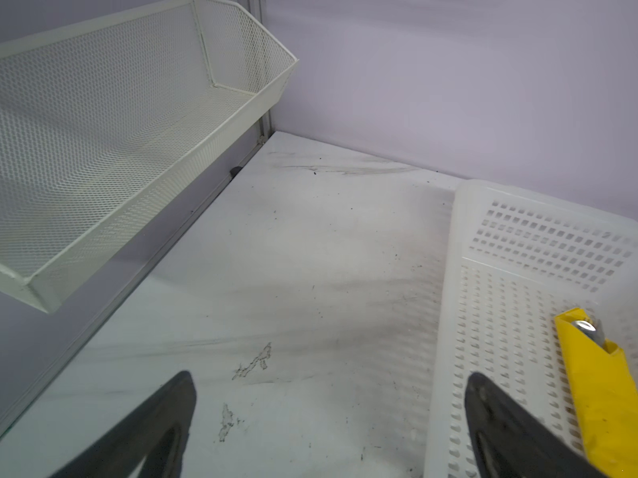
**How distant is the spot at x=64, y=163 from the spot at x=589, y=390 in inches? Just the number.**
21.1

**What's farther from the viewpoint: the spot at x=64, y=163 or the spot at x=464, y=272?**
spot at x=464, y=272

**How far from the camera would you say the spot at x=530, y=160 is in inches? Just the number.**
18.3

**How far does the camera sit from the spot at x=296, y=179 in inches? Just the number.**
19.0

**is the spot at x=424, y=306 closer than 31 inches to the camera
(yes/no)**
Yes.

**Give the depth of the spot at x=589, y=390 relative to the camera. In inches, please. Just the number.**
10.2

